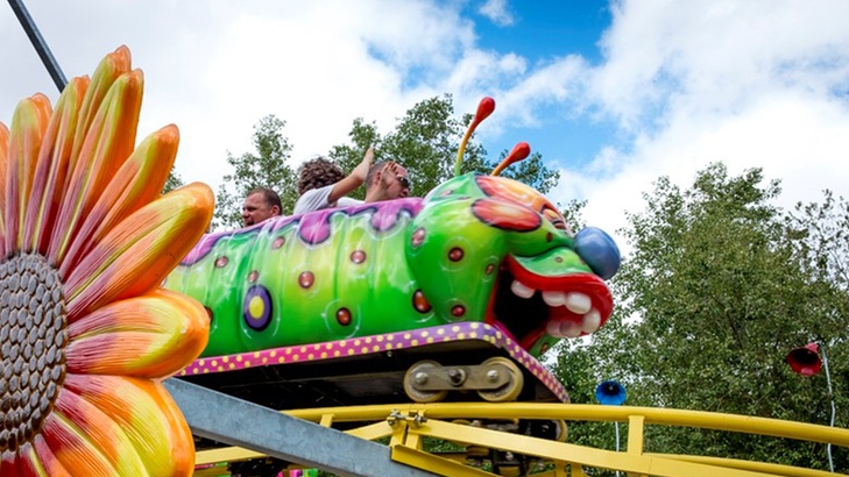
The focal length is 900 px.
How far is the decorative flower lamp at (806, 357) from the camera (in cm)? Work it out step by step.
Edge pixels: (785, 359), (822, 359)
Actual size ≈ 25.9 cm
Size in the image = 822 - 785 = 37 px
Distance = focal length * actual size / size in the image = 900 * 25.9 / 37 = 630.0 cm
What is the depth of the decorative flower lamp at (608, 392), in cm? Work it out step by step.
Edge pixels: (594, 392), (626, 392)
Actual size ≈ 18.6 cm
Size in the image = 626 - 594 = 32 px
Distance = focal length * actual size / size in the image = 900 * 18.6 / 32 = 523.1 cm
